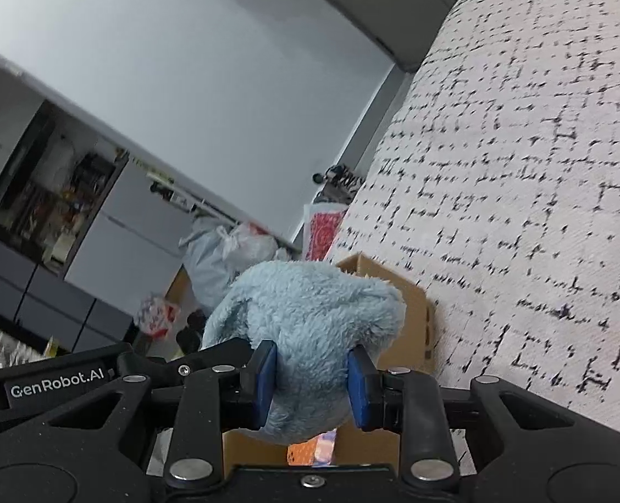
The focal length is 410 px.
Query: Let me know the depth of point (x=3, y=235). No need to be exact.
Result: ~2.34 m.
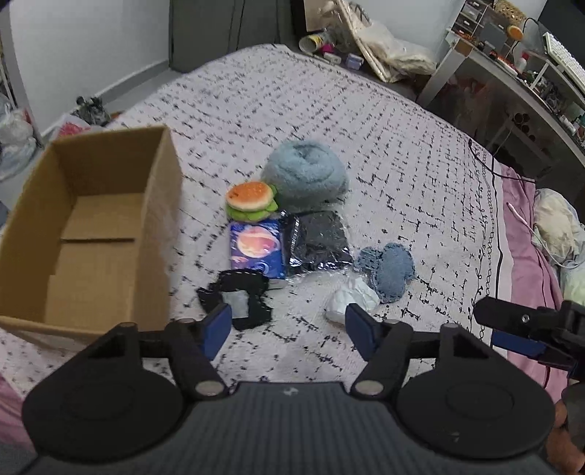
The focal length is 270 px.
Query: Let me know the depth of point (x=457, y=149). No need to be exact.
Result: ~0.47 m.
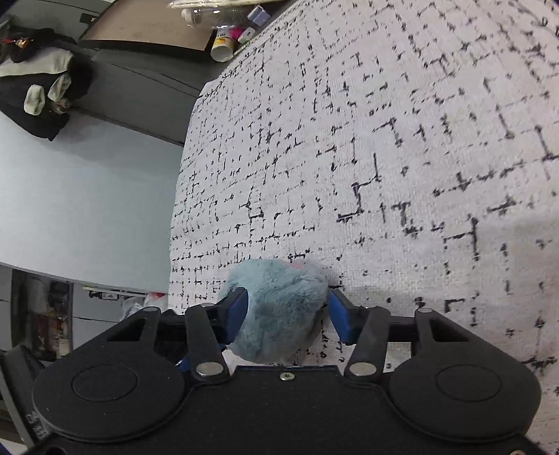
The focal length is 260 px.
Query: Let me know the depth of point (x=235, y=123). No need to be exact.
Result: ~0.37 m.
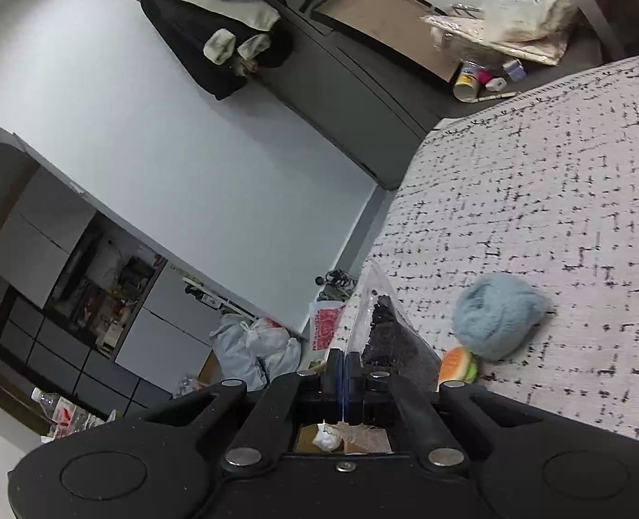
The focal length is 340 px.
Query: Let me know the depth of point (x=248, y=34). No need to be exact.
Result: ~1.06 m.
